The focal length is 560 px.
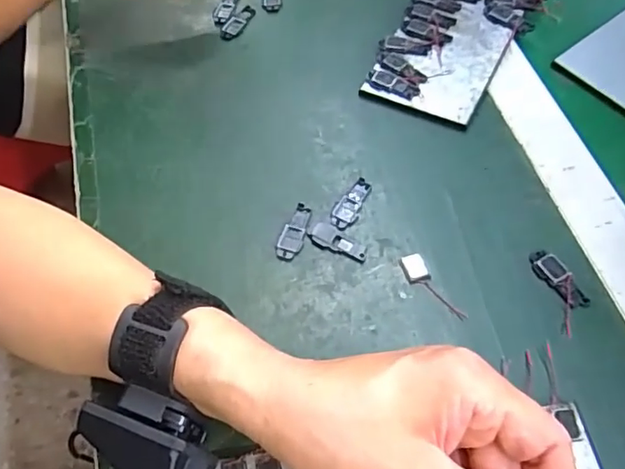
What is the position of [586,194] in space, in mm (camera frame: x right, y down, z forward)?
(176, -26, 364)

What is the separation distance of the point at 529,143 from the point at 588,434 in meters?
0.19

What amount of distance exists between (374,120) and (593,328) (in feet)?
0.63

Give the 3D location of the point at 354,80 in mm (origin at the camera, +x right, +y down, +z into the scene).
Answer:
(31, -114, 413)

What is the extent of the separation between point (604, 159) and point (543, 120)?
52 mm

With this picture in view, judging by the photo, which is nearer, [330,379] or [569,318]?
[330,379]

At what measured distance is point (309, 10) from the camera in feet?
1.51

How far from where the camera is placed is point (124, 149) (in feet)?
1.28

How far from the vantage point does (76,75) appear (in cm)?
42.9

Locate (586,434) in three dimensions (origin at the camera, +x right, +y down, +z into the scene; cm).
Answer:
(13.9, 10.1, 28.7)

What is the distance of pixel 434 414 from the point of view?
207mm

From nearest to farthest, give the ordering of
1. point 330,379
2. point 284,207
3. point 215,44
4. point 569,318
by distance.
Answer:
point 330,379 < point 569,318 < point 284,207 < point 215,44

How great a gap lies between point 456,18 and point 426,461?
0.35 m

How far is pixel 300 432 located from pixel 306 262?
0.15m

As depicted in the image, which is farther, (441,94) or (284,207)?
(441,94)

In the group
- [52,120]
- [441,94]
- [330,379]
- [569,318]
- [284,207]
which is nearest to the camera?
[330,379]

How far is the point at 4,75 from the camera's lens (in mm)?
774

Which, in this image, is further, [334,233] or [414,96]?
[414,96]

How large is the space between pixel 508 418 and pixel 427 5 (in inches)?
13.38

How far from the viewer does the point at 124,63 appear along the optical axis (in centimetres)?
43.7

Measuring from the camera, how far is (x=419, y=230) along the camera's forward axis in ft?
1.16

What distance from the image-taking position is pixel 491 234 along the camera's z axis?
1.151ft

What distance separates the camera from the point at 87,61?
1.430 ft
